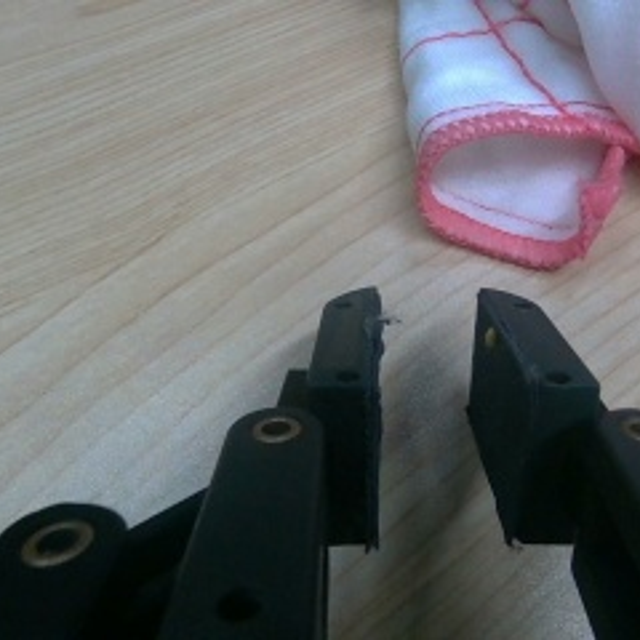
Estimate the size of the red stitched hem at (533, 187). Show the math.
Physical size ≈ 3.9 cm
Opposite edges: (420, 162), (610, 204)
Size in the image = √((610 - 420)² + (204 - 162)²) = 195 px
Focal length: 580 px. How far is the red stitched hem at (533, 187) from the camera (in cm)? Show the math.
Depth = focal length × physical size / size in the image = 580 × 3.9 / 195 = 11.6 cm
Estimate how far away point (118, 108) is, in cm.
15.2
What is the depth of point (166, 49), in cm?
16.3
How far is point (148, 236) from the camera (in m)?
0.131
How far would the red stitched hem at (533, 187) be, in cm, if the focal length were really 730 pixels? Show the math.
Depth = focal length × physical size / size in the image = 730 × 3.9 / 195 = 14.6 cm
